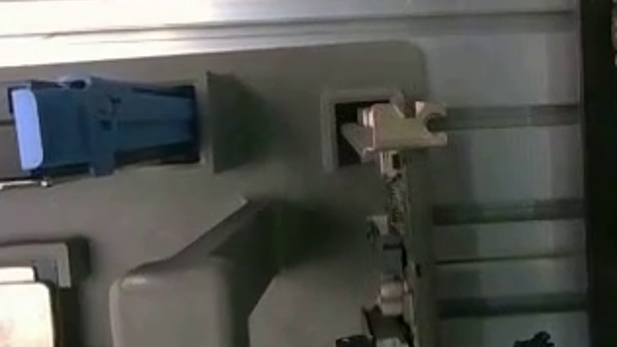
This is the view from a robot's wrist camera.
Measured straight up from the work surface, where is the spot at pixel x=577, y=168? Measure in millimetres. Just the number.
0
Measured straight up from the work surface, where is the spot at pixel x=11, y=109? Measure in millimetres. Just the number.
158
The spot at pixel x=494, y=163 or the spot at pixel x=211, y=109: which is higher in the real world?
spot at pixel x=211, y=109
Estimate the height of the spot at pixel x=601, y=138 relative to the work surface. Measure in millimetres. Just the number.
17
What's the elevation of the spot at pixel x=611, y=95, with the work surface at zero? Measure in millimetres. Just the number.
18
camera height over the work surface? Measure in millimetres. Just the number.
320
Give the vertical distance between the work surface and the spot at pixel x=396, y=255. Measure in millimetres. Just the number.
76
